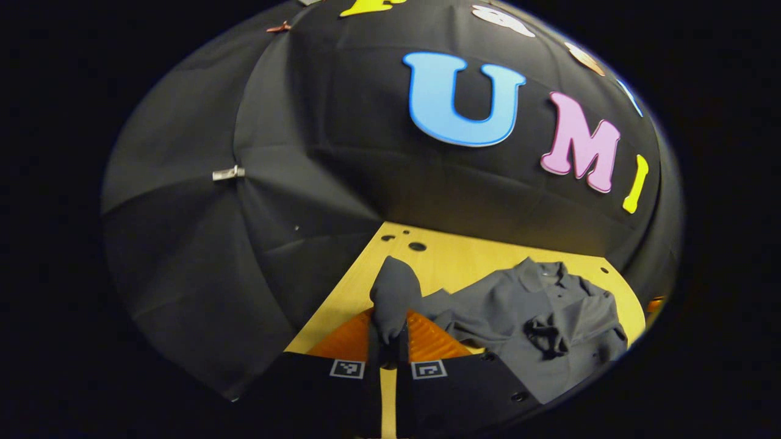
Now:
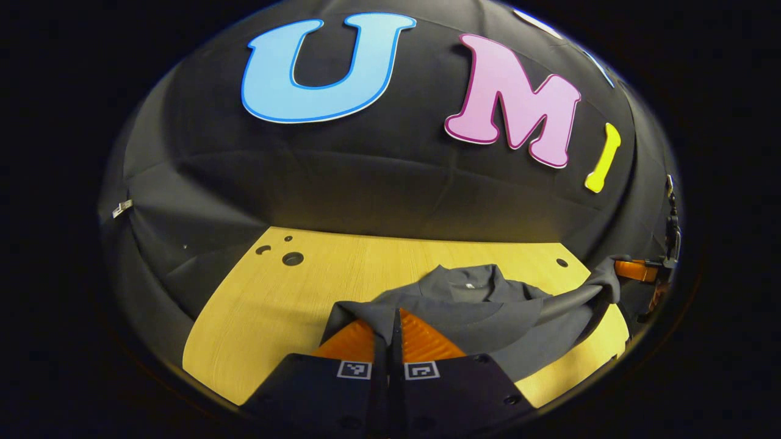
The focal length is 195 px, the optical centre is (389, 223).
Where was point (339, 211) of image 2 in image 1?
[460, 213]
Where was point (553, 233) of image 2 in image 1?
[600, 247]
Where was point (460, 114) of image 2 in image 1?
[550, 154]
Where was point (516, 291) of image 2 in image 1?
[575, 282]
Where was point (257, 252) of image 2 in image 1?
[383, 239]
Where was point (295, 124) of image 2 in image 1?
[452, 144]
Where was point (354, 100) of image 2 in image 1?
[493, 136]
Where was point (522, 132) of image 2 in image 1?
[583, 166]
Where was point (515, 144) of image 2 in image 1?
[579, 175]
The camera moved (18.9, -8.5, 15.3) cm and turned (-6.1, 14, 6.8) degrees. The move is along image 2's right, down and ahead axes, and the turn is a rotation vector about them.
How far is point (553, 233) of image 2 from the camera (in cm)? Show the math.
Match in image 1: (600, 247)
Lens distortion: too large to triangulate
Depth ≈ 49.1 cm
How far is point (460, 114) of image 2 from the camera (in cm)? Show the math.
Match in image 1: (550, 154)
Lens distortion: too large to triangulate
Depth ≈ 29.0 cm
